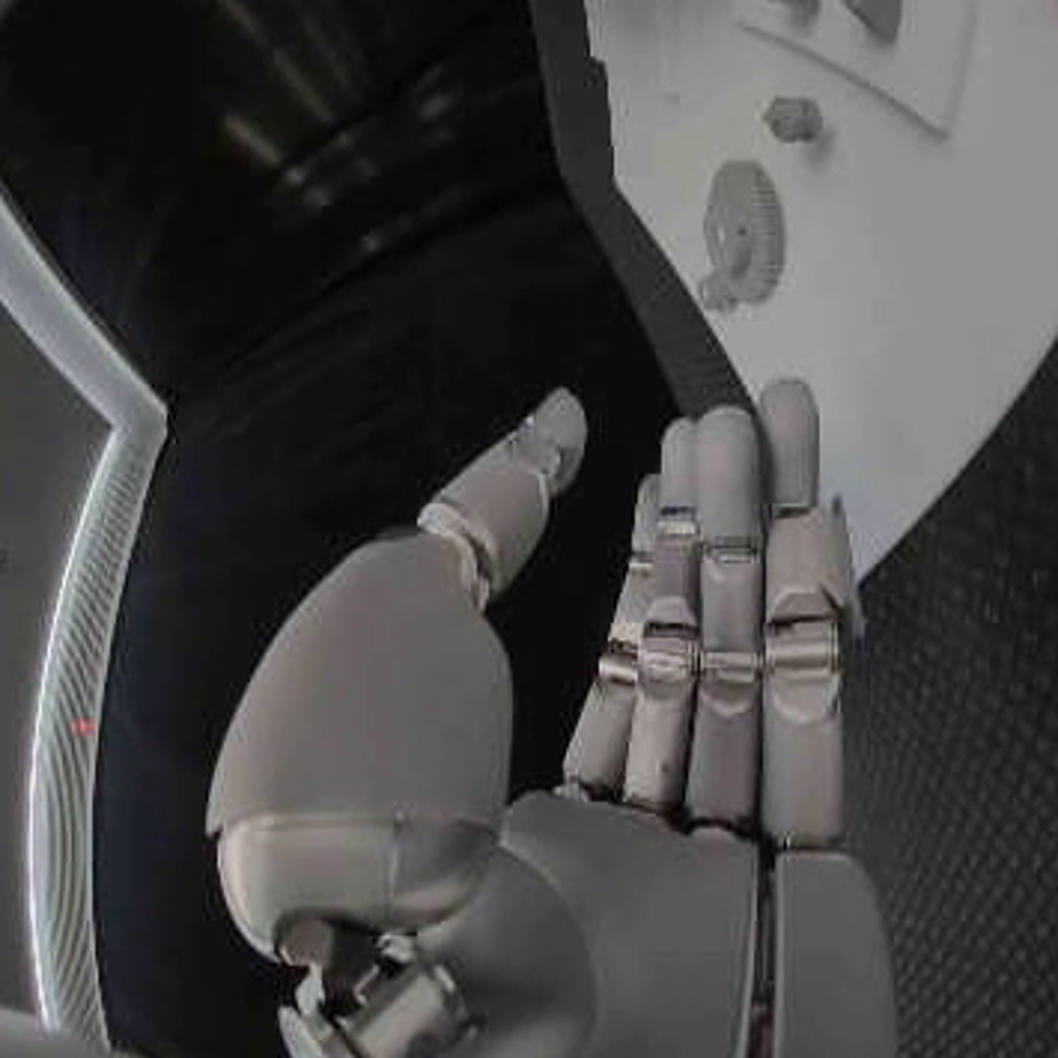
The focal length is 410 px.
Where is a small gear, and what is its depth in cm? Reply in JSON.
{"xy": [743, 213], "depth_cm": 15.8}
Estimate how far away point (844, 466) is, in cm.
16.0
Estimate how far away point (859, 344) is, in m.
0.13
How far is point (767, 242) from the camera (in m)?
0.15
